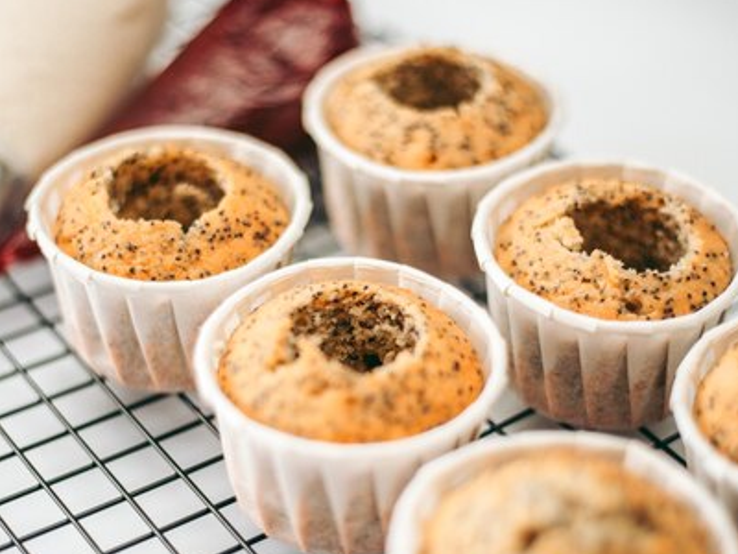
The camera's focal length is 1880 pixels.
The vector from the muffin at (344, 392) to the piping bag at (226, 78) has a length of 15.7 centimeters.
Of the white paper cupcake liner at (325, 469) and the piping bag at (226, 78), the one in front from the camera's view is the white paper cupcake liner.
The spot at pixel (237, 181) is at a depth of 44.1 centimeters.
